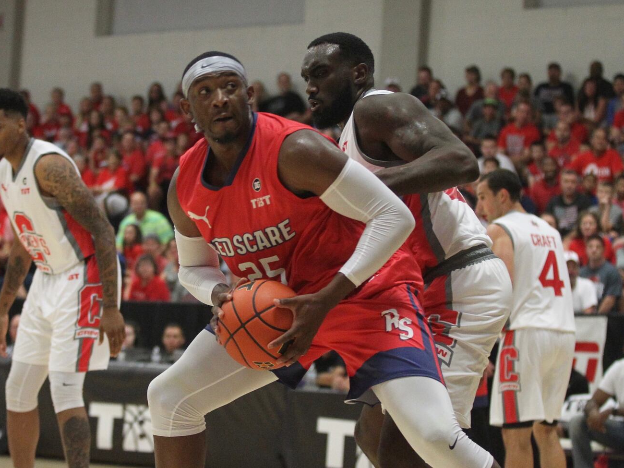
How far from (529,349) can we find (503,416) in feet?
1.57

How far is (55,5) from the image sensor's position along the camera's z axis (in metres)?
17.9

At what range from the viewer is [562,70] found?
44.7 feet

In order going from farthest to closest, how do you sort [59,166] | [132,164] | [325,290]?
1. [132,164]
2. [59,166]
3. [325,290]

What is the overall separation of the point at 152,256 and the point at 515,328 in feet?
19.6

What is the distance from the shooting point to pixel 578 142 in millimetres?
12123

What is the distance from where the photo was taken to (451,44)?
14.5 m

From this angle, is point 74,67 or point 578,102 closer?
point 578,102

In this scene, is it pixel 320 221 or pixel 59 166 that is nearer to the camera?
pixel 320 221

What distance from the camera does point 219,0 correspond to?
672 inches

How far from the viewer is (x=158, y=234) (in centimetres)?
1208

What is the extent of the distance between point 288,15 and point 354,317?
13.7 meters

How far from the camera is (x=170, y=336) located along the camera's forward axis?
8.93 metres

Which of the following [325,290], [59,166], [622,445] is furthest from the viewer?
[622,445]

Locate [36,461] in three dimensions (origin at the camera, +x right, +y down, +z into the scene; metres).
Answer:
(-2.47, 2.03, 7.96)

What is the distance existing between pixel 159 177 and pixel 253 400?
721 centimetres

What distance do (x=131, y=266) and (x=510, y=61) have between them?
6.89 metres

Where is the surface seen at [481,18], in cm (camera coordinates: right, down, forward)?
(273, -347, 1433)

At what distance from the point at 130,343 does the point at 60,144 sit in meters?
8.10

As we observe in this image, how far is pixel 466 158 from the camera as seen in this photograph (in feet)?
11.0

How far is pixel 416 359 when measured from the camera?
3.21 metres

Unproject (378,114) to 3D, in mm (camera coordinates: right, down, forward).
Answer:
(259, -469, 3492)

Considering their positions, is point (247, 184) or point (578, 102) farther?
point (578, 102)
